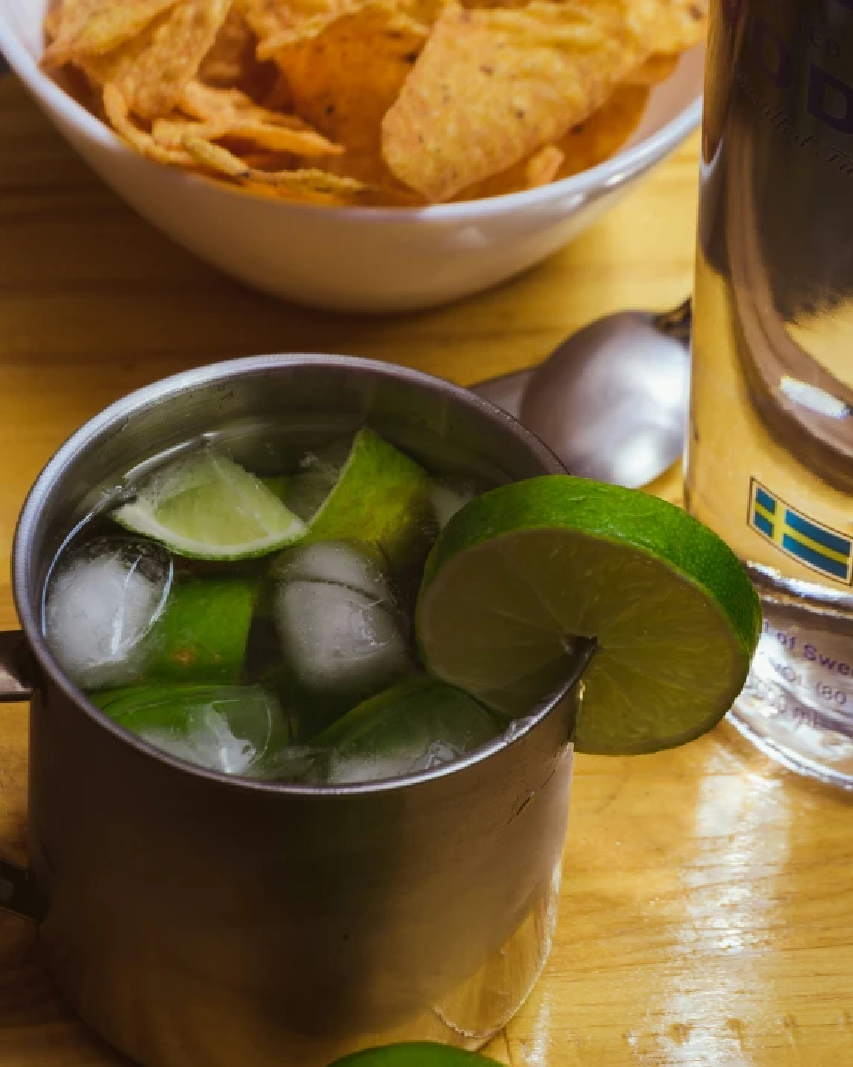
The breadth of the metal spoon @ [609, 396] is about 3.6 centimeters.
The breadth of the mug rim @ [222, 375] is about 8.8 centimeters.
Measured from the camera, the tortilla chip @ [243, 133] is 42.2 centimeters away.
